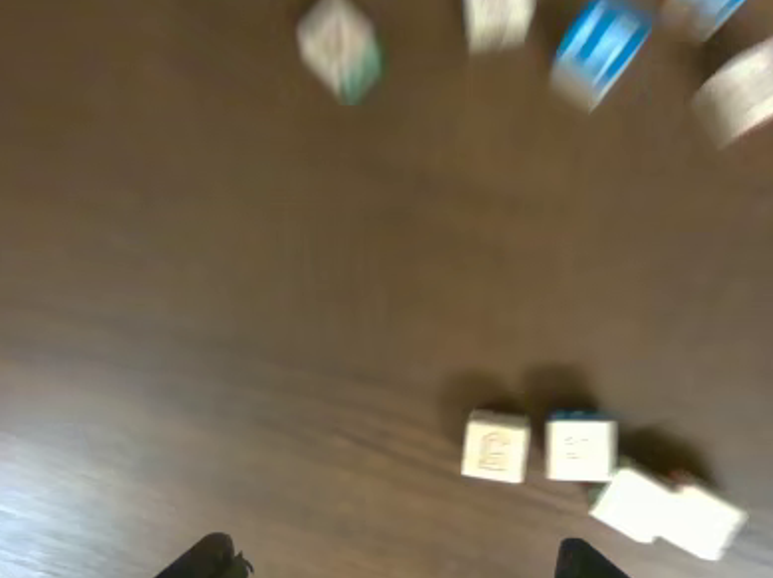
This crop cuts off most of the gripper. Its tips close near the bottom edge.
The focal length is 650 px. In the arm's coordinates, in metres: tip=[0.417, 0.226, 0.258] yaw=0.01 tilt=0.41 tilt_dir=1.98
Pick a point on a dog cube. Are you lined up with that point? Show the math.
Dog cube: pixel (332, 34)
Where the gripper would land: (474, 372)
Gap right in the picture ≈ -0.072 m
Gap up in the picture ≈ 0.173 m
Picture right, in the arm's axes = (cos(yaw), sin(yaw)) = (cos(0.01), sin(0.01)) = (1.000, 0.010)
Picture up, in the arm's axes = (-sin(yaw), cos(yaw)) = (-0.010, 1.000)
Move = gap right × picture right + gap up × picture up = -0.072 × (1.000, 0.010) + 0.173 × (-0.010, 1.000) = (-0.074, 0.172) m
New position = tip + move = (0.417, 0.226) + (-0.074, 0.172) = (0.343, 0.398) m
Distance to move = √((-0.074)² + 0.172²) = 0.187 m
Lined up (within 0.02 m)? 0.187 ≥ 0.02, so no
